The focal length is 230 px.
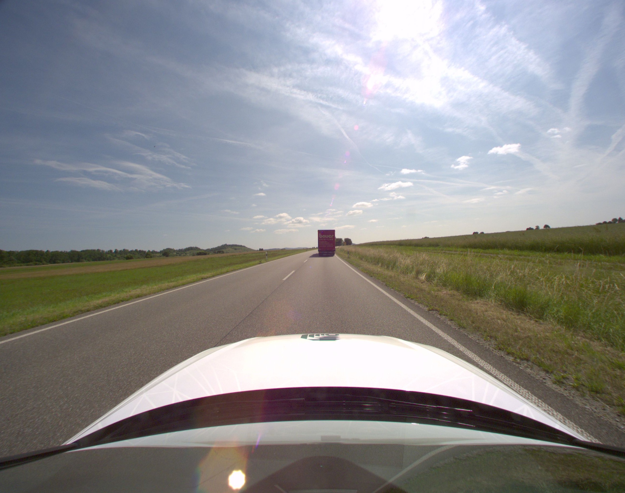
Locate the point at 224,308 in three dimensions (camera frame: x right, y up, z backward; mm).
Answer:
(-2265, -1540, -5760)

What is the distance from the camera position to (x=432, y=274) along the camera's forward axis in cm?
960

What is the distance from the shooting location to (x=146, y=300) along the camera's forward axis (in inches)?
283

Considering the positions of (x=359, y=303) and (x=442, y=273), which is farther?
(x=442, y=273)

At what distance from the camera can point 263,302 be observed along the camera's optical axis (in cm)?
637

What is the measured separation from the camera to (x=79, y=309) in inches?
243

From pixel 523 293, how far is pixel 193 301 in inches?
334

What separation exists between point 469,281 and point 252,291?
694 cm

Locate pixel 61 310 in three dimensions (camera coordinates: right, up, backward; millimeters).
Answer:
(-6956, -1764, -6369)

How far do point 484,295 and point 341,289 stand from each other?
13.6 feet

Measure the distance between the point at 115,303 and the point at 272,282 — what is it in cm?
514

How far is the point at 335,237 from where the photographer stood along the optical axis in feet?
110

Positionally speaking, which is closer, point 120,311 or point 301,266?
point 120,311

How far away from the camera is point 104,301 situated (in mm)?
7267

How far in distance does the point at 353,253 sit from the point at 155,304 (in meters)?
28.8

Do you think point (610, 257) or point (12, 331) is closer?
point (12, 331)

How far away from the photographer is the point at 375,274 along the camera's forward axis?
40.1 feet

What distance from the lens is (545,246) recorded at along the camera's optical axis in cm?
1423

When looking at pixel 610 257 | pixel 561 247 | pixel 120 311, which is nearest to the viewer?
pixel 120 311

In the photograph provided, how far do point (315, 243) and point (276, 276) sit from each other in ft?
72.6

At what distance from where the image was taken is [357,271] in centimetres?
1419

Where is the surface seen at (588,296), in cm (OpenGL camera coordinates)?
(599, -111, -516)

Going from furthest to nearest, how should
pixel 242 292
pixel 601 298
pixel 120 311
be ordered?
pixel 242 292, pixel 120 311, pixel 601 298
